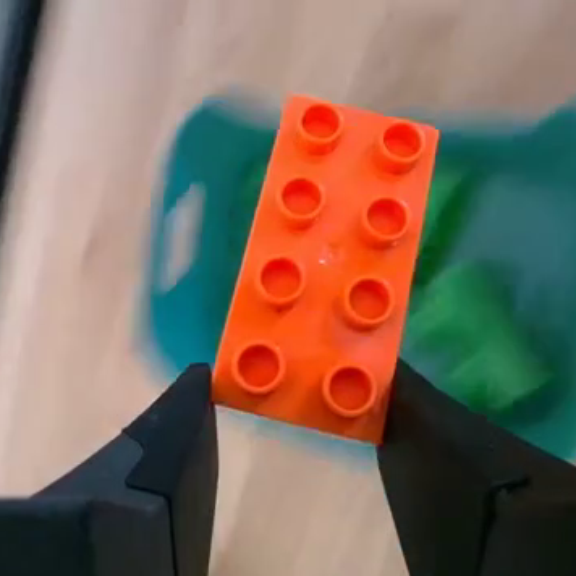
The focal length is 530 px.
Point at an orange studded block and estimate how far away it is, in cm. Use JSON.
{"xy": [306, 361], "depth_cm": 9.4}
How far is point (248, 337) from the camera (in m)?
0.095
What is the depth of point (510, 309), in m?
0.248
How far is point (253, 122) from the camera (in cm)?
27.0
